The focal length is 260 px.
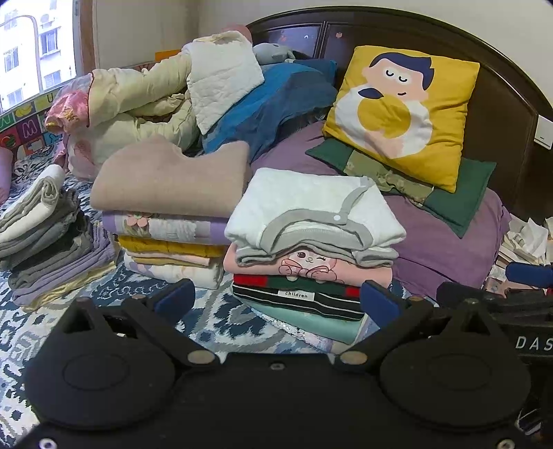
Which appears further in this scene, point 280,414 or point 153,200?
point 153,200

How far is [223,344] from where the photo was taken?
1.099ft

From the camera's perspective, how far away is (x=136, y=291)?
0.406m

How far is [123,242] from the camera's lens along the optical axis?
14.46 inches

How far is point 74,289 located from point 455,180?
817mm

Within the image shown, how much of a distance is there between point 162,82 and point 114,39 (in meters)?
1.035

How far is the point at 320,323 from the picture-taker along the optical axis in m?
0.320

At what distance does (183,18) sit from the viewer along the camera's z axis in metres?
1.264

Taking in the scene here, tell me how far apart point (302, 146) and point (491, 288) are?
1.886ft

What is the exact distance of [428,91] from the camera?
46.1 centimetres

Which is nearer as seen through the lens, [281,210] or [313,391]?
[313,391]

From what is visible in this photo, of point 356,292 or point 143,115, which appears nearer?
point 356,292

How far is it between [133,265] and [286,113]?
503 mm

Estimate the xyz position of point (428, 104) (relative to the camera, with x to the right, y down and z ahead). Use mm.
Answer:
(335, -264, 460)

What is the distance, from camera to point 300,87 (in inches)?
24.78

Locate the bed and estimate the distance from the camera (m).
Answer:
(113, 297), 0.391 m

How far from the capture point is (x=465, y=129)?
47.2 cm

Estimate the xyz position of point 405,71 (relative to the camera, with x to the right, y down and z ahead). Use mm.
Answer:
(309, -365, 488)

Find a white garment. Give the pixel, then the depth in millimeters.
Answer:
[311, 207], 302 millimeters
